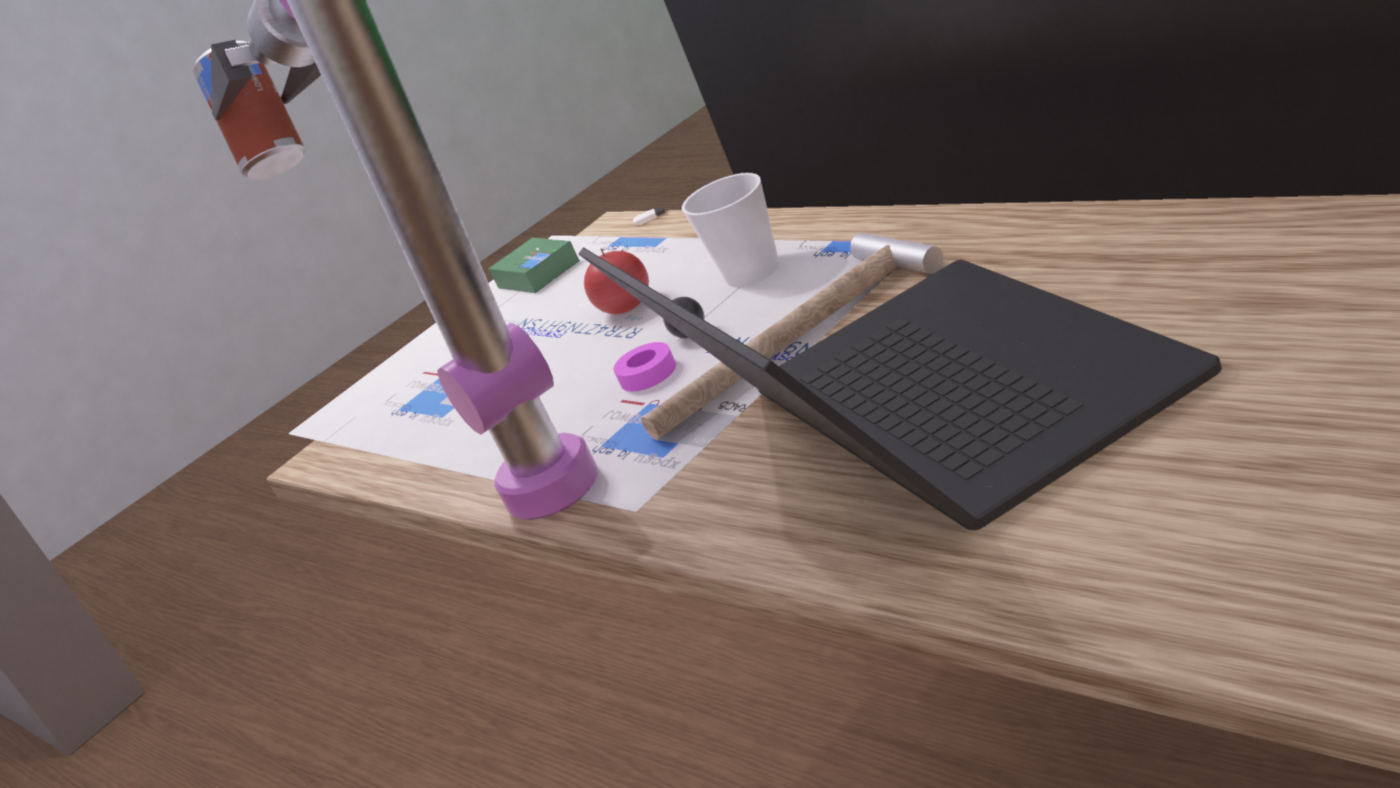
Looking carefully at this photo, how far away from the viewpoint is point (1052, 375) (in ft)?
3.795

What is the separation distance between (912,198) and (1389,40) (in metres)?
0.640

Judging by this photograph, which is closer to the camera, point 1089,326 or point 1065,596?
point 1065,596

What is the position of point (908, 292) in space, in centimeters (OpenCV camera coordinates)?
(19.5, -9.5, 137.1)

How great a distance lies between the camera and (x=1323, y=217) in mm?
1229

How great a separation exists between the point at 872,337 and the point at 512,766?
1363 millimetres

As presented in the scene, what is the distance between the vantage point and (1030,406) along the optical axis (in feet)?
3.705

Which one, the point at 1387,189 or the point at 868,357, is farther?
the point at 1387,189

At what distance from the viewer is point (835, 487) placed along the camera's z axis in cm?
116.1

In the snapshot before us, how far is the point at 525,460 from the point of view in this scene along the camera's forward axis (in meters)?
1.284

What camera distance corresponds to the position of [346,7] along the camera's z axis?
1048mm

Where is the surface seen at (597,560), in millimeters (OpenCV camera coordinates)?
(-85, 138, 1218)

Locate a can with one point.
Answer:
[255, 123]

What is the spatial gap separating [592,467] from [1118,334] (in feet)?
1.530

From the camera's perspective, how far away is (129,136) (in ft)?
12.691

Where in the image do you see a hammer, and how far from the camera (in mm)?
(800, 321), 1389 mm

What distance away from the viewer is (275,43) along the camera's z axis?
4.211 ft

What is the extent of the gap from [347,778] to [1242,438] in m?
1.941
